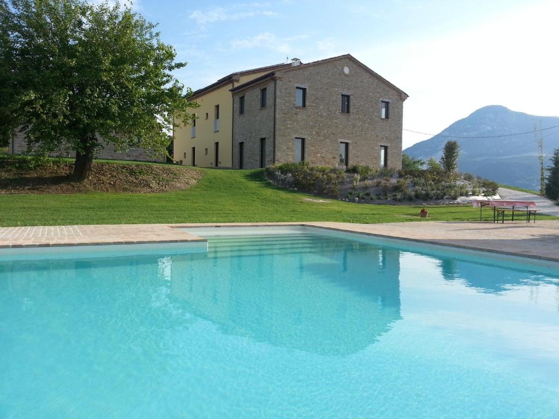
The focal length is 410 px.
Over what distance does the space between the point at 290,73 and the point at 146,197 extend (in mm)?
13743

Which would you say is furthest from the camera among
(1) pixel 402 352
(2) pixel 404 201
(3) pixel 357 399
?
(2) pixel 404 201

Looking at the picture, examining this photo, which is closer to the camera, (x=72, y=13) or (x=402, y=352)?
(x=402, y=352)

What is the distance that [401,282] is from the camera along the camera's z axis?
269 inches

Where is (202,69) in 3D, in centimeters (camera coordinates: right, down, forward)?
(-332, -608, 1764)

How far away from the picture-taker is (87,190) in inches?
693

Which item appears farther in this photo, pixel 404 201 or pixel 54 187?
pixel 404 201

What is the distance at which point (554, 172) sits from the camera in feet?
92.2

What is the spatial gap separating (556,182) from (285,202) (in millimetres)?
20383

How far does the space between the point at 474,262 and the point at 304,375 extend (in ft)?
19.5

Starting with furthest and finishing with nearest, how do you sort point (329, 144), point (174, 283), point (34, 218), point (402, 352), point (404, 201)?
point (329, 144)
point (404, 201)
point (34, 218)
point (174, 283)
point (402, 352)

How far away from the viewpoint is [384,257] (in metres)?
8.95

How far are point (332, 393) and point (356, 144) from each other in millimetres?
27025

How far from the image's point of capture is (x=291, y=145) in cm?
2647

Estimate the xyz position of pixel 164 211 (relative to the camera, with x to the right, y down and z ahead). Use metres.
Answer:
(-4.20, 0.07, 14.91)

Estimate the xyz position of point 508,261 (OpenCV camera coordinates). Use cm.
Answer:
(442, 101, 787)

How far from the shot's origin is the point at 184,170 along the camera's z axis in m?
22.3

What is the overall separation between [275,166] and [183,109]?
277 inches

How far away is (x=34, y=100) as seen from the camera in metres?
15.2

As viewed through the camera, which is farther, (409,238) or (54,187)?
(54,187)

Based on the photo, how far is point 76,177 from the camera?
60.3ft

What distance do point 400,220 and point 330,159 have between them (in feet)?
41.6

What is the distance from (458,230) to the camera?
12.4m
